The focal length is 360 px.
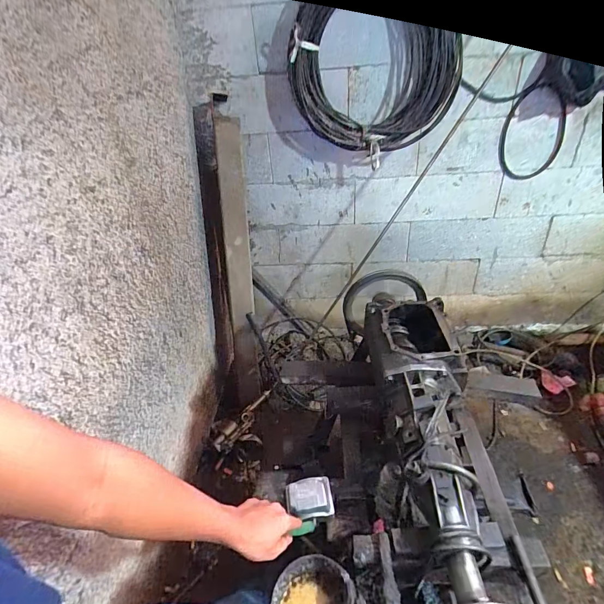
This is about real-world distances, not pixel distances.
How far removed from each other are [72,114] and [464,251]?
1494 mm

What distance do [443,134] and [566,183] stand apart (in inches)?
22.10

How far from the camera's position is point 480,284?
1736 millimetres

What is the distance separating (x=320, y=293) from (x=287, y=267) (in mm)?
211

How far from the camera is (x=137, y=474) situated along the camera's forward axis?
0.387 metres

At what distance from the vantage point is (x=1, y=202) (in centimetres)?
65.4

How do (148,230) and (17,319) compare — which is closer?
(17,319)

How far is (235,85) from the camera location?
3.973ft

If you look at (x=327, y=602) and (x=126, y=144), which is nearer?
(x=327, y=602)

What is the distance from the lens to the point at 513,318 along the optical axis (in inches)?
71.48

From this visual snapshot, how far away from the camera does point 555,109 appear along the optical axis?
1268mm

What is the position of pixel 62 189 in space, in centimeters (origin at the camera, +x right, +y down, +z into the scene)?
(-51.9, -24.3, 79.1)

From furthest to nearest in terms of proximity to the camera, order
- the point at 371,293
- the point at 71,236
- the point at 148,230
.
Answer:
the point at 148,230 → the point at 371,293 → the point at 71,236

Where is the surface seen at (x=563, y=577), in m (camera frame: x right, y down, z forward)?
(0.784, 0.825, 1.093)

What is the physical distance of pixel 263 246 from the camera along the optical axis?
1682 millimetres

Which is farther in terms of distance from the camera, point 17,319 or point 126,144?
point 126,144

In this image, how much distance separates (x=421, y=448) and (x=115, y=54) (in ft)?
4.057

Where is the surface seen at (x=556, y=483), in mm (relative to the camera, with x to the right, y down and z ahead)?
(902, 645, 1292)

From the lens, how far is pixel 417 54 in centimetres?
117.8

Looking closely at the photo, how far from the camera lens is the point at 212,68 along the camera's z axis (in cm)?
125.5

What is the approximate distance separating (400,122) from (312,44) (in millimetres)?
379

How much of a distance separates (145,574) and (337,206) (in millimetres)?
1433

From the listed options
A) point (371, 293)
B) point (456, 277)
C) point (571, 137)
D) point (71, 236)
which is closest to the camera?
point (71, 236)
